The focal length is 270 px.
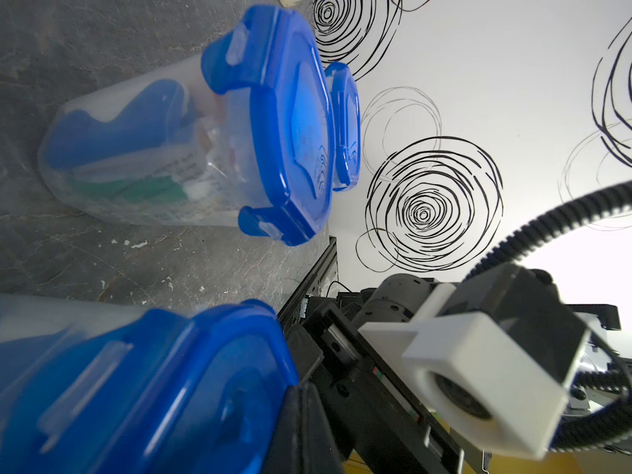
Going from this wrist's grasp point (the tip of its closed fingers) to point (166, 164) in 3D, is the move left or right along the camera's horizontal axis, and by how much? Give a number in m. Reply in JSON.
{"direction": "left", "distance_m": 0.057}

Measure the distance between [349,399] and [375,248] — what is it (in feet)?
2.101

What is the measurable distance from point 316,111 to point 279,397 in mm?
113

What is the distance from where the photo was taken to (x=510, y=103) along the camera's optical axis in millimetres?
586

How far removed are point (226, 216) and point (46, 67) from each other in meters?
0.137

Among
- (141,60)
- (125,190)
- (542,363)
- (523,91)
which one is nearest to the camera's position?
(542,363)

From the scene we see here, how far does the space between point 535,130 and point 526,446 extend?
0.703 metres

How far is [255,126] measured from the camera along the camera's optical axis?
0.084 m

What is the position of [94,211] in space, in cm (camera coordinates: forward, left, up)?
(14.7, 13.0, 1.4)

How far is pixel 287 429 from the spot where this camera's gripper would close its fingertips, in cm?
2.8

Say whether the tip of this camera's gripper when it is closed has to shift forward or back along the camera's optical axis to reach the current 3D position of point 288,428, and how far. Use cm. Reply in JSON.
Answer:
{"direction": "back", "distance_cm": 2.7}

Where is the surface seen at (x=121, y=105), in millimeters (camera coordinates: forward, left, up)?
(117, 90, 57)

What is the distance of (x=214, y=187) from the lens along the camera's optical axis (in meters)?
0.106

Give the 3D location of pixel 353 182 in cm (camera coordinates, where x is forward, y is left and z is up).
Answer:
(22.6, -3.0, 4.3)

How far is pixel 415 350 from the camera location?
0.299 ft

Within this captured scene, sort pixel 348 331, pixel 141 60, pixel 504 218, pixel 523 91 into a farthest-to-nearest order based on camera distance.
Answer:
pixel 504 218
pixel 523 91
pixel 141 60
pixel 348 331

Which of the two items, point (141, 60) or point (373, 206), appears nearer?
point (141, 60)

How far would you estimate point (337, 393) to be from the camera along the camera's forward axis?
0.132m

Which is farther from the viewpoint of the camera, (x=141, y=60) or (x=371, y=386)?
(x=141, y=60)

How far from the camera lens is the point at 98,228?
0.163m

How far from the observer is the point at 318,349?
13.6cm

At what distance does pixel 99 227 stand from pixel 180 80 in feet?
0.383

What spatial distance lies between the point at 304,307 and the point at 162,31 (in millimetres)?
402

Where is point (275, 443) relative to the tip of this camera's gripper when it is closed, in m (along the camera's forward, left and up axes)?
(-0.032, 0.003, 0.005)

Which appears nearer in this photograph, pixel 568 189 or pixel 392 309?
pixel 392 309

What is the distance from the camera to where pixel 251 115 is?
8.4 cm

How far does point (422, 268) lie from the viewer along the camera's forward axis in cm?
73.3
